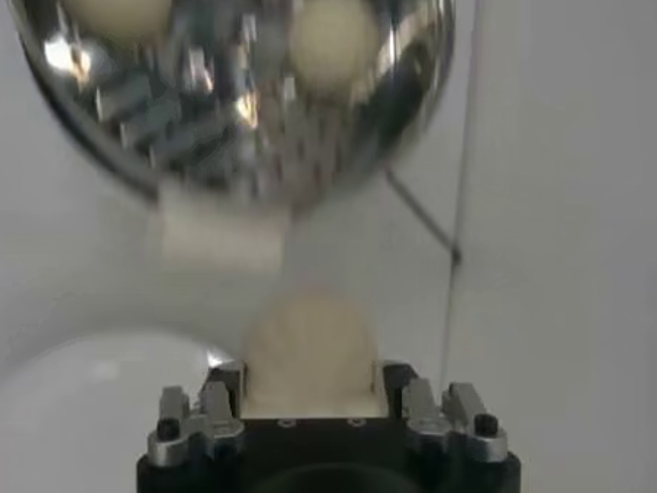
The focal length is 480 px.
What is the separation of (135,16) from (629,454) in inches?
31.27

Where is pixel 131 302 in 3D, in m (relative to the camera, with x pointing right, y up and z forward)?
(-0.192, -0.055, 0.452)

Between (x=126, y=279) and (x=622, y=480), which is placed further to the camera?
(x=622, y=480)

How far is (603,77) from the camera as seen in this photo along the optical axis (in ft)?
2.360

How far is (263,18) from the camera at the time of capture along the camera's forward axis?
1.208ft

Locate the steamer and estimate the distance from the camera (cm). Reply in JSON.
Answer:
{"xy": [229, 123], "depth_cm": 35.5}

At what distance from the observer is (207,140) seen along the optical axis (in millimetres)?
348

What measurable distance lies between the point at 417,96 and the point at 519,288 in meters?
0.378

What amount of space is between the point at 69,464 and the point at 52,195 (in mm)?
250

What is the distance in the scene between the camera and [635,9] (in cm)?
74.9

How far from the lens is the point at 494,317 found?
0.622 metres

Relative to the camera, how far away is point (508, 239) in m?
0.640

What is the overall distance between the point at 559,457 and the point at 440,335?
0.245 m

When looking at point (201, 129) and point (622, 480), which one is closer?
point (201, 129)

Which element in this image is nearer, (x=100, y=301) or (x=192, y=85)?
(x=192, y=85)

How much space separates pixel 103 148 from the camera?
1.033 feet

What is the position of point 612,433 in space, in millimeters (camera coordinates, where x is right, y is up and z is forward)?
(388, -257, 683)

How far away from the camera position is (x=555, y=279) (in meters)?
0.665

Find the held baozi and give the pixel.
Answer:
(308, 352)
